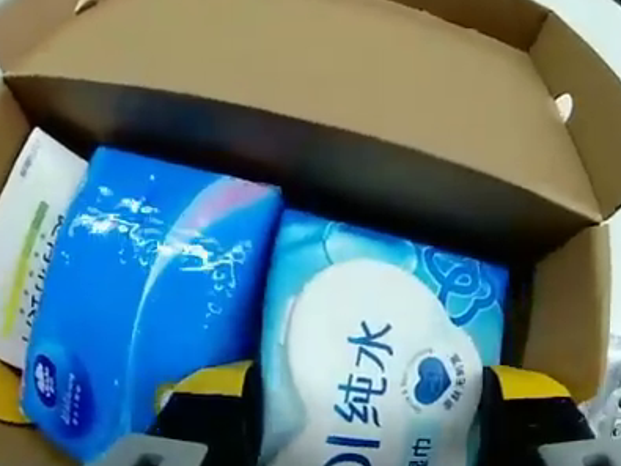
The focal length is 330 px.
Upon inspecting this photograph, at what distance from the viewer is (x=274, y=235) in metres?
0.119

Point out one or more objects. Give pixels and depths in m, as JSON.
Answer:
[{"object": "blue pack", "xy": [137, 293], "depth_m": 0.106}, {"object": "wet wipes pack", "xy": [373, 403], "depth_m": 0.092}]

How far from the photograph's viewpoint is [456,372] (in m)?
0.097

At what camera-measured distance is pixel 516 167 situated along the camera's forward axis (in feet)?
0.301

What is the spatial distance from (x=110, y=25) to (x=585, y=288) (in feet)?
0.786

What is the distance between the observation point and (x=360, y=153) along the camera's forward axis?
0.097 m

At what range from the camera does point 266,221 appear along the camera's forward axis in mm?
118

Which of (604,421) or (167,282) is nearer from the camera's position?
(167,282)

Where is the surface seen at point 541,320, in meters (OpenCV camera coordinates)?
(0.088, 0.035, 0.102)

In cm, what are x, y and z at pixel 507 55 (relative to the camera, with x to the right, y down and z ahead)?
(11.5, -10.7, 15.2)

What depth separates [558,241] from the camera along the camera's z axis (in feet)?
0.335

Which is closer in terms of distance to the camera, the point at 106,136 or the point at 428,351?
the point at 428,351

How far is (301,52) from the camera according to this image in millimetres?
114

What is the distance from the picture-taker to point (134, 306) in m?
0.104

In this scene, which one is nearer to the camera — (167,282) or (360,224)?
(167,282)

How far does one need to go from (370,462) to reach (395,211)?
0.088 metres

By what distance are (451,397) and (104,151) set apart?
172 millimetres
